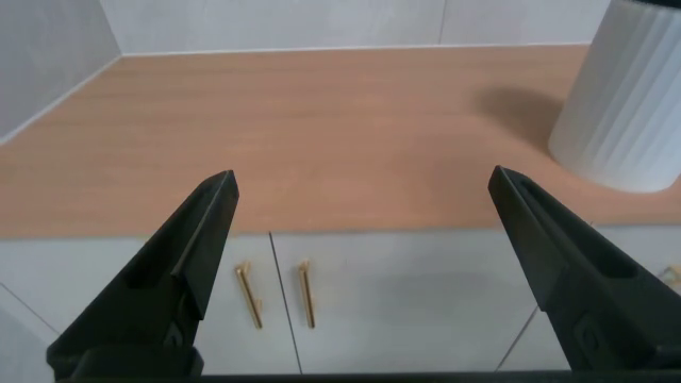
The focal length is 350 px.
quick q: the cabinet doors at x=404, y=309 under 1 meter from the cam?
Yes.

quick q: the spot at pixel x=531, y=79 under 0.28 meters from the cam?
No.

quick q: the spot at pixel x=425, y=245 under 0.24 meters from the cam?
No.

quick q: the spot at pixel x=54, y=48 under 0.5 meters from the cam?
No.

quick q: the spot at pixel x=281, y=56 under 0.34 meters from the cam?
No.

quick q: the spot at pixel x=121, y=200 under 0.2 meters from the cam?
No.

